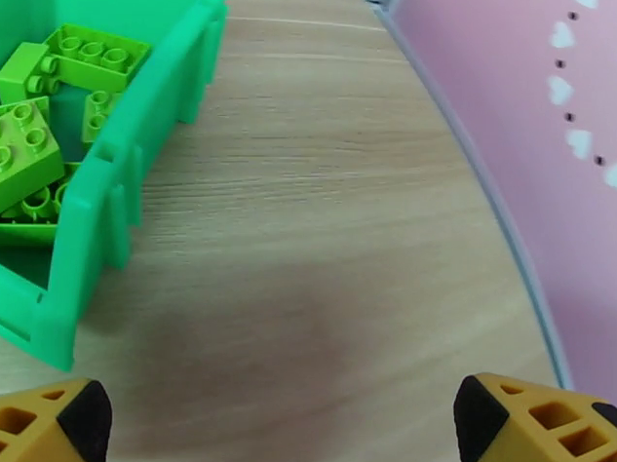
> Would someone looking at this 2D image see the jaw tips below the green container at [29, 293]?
Yes.
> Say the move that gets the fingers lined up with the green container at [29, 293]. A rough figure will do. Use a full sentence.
In the wrist camera view, aligning the jaws with the green container at [29, 293] takes a move of 3 in to the left and 0 in up.
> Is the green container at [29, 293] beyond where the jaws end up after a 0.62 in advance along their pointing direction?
Yes.
